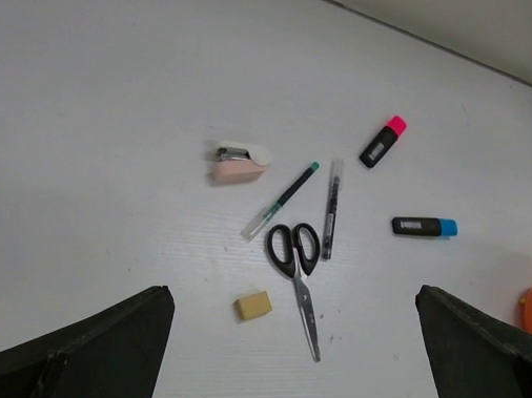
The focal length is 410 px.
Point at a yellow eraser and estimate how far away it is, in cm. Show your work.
Location: (256, 306)
Edges: (237, 311), (269, 301)
Span in the image = √((269 - 237)² + (311 - 301)²) = 34 px
Physical span ≈ 3.5 cm
Depth = focal length × physical span / span in the image = 410 × 3.5 / 34 = 42.2 cm
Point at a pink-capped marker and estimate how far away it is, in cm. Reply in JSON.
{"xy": [395, 127], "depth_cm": 59.0}
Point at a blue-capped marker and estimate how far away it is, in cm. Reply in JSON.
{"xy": [416, 227], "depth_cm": 55.3}
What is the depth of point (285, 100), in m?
0.535
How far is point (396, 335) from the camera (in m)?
0.502
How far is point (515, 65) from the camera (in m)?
0.816
